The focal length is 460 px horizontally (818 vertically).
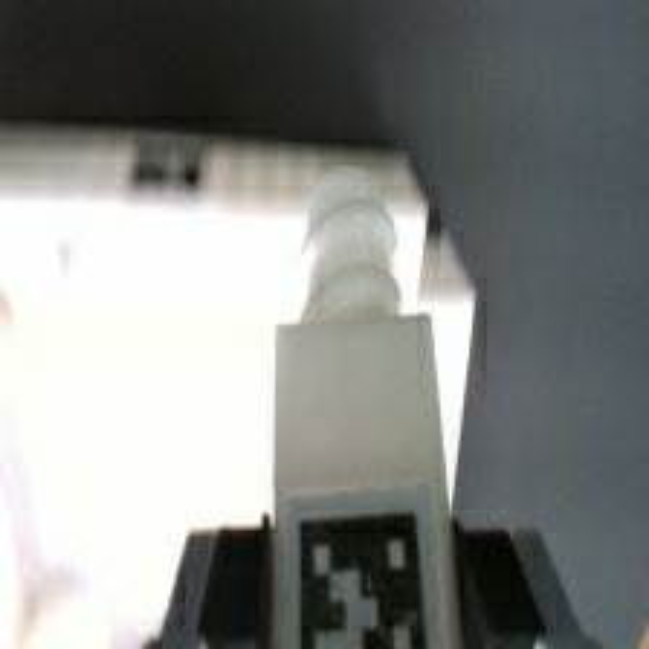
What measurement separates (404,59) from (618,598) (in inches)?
8.74

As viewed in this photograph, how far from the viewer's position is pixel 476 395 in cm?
20.6

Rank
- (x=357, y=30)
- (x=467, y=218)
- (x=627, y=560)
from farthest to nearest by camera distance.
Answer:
(x=627, y=560) → (x=467, y=218) → (x=357, y=30)

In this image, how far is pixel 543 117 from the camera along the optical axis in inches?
6.76

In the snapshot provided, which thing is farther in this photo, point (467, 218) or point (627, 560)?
point (627, 560)

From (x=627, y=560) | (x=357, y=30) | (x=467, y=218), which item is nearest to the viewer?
(x=357, y=30)

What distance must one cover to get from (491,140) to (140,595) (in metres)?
0.191

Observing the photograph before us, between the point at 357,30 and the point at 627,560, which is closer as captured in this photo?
the point at 357,30

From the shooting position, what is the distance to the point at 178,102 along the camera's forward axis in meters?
0.155

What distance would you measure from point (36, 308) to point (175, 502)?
2.79 inches

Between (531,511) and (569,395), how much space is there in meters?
0.041

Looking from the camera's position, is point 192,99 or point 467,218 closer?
point 192,99

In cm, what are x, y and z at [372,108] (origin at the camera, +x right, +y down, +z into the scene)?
(1.5, -4.2, 16.3)

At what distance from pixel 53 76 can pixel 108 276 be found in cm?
4.1

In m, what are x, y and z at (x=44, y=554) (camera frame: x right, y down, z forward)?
(-0.124, 0.058, 0.200)

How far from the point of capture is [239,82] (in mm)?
156

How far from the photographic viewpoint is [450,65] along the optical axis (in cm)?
16.2

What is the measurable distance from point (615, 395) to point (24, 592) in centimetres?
27.2

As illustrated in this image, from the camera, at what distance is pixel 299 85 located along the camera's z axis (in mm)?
158

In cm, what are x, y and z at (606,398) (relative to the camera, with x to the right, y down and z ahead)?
(13.0, 2.1, 21.5)

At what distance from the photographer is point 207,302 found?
6.89 inches

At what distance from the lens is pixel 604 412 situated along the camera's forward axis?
21.8cm

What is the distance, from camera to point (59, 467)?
0.616ft
